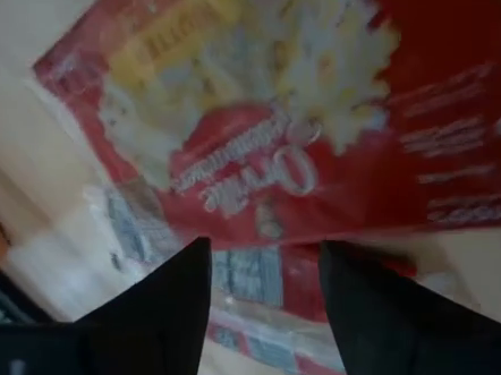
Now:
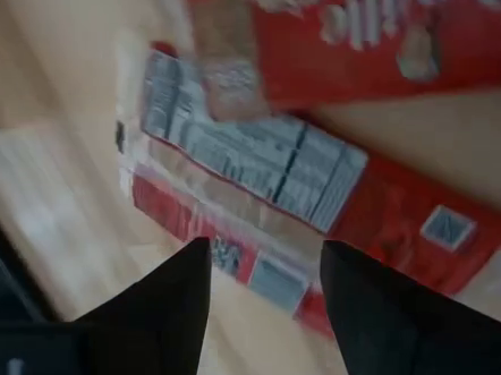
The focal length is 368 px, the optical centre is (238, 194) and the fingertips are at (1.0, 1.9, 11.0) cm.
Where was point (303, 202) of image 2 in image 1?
[253, 289]
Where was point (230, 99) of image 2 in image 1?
[162, 245]
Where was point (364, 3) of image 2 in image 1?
[220, 190]
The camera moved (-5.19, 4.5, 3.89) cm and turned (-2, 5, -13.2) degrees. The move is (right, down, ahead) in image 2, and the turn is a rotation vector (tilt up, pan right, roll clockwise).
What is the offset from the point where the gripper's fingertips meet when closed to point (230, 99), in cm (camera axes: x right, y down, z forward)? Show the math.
Same point in image 1: (162, 245)
Lens distortion: small
Corrected for the turn = (162, 245) rotated by (2, -5, 13.2) degrees = (120, 210)
Shift in y = 210 - 99 = 111 px
Pixels from centre = 210 - 194 = 16 px
Depth = (focal length · move down - pixels from centre · move ahead) / shift = (368 · 4.5 - 16 · 3.89) / 111 = (1656 - 62.24) / 111 = 1593.76 / 111 = 14.4 cm
Right of the camera = (x - centre x) · depth / focal length = (230 - 238) · 14.4 / 368 = -0.3 cm
Down from the camera = (y - centre y) · depth / focal length = (99 - 194) · 14.4 / 368 = -3.7 cm
Offset = (right, down, depth) - fingertips = (-0.3, -3.7, 14.4) - (1.0, 1.9, 11.0) = (-1.3, -5.6, 3.4) cm
Between the fingers? no
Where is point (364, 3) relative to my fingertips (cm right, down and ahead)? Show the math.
Same point in image 1: (220, 190)
Lens distortion: small
Corrected for the turn = (220, 190) rotated by (2, -5, 13.2) degrees = (191, 169)
Shift in x = 191 - 364 = -173 px
Pixels from centre = 191 - 238 = -47 px
Depth = (focal length · move right - pixels from centre · move ahead) / shift = (368 · (-5.19) - (-47) · 3.89) / (-173) = (-1909.92 - (-182.83)) / (-173) = -1727.09 / (-173) = 10.0 cm
Right of the camera = (x - centre x) · depth / focal length = (364 - 238) · 10.0 / 368 = 3.4 cm
Down from the camera = (y - centre y) · depth / focal length = (3 - 194) · 10.0 / 368 = -5.2 cm
Offset = (right, down, depth) - fingertips = (3.4, -5.2, 10.0) - (1.0, 1.9, 11.0) = (2.4, -7.1, -1.0) cm
Between the fingers? no
